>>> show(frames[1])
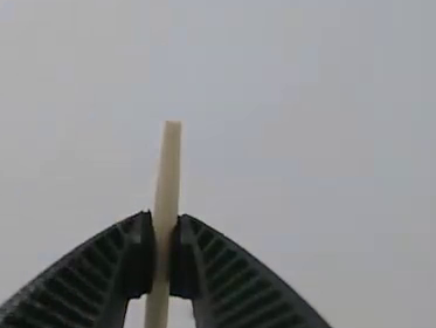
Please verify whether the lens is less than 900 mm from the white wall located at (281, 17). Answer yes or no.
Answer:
Yes.
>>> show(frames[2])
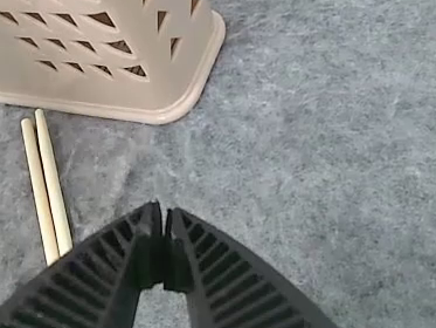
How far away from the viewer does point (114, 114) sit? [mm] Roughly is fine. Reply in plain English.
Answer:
The depth is 245 mm.
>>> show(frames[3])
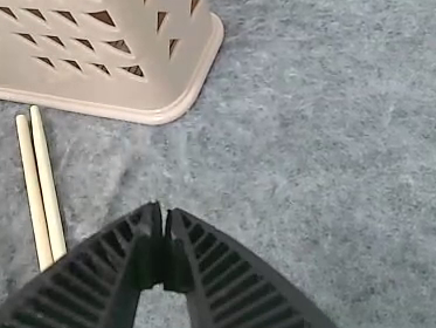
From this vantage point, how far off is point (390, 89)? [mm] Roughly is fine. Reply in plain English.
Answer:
About 219 mm from the camera.
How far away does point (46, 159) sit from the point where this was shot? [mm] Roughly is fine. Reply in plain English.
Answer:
239 mm or so.
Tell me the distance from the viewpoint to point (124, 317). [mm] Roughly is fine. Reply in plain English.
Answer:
Roughly 103 mm.
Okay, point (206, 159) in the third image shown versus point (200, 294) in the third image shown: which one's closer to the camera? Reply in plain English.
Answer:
Pretty sure it's point (200, 294) in the third image shown.
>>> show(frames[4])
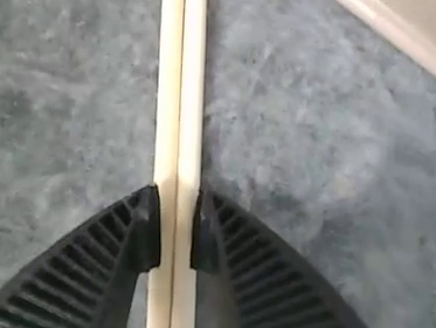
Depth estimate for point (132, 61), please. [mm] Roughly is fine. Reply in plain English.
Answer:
Roughly 131 mm.
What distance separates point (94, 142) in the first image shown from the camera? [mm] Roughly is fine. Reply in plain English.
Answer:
It's 390 mm away.
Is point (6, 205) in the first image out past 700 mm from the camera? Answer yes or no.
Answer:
No.
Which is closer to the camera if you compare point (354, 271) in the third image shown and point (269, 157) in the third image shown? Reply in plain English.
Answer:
I'd say point (354, 271) in the third image shown.
